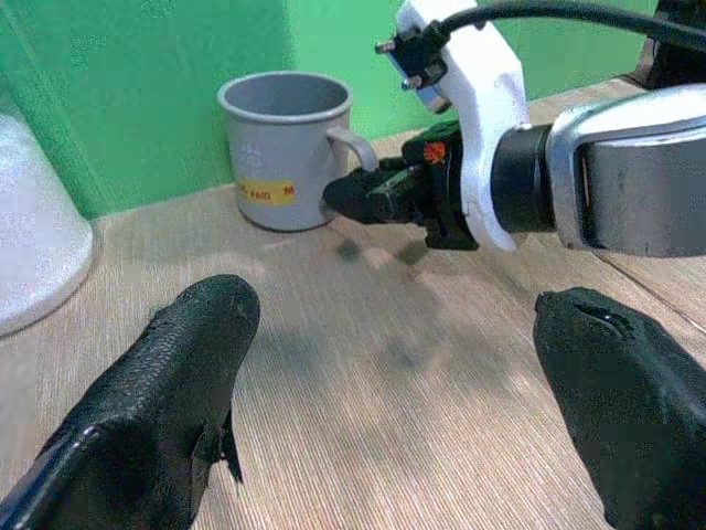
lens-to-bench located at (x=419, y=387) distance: 0.217 m.
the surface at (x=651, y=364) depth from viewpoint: 0.068 m.
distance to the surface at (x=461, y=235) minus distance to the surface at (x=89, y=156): -0.088 m.
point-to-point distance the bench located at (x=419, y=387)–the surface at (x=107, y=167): 0.262 m.
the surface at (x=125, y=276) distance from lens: 0.282 m.
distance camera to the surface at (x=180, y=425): 0.067 m.
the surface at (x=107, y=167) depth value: 0.314 m.
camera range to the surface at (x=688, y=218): 0.146 m.
